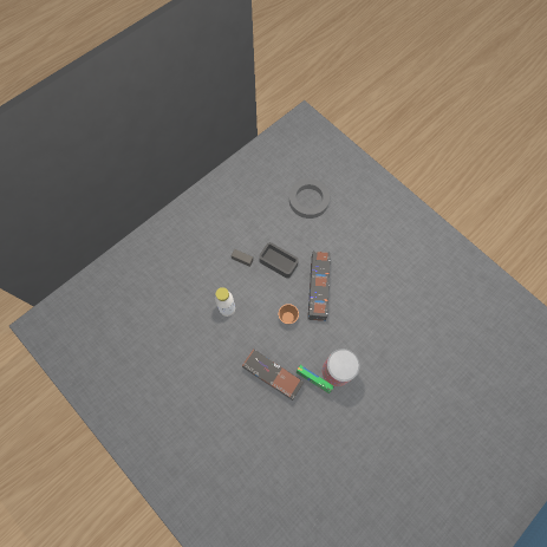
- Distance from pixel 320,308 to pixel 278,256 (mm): 192
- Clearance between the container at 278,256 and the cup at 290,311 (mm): 83
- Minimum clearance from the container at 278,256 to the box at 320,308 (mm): 35
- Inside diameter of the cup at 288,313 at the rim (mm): 47
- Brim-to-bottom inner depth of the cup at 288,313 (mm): 36
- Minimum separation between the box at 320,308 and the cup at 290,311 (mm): 25
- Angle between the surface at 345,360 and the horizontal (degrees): 0
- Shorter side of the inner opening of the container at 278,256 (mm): 43
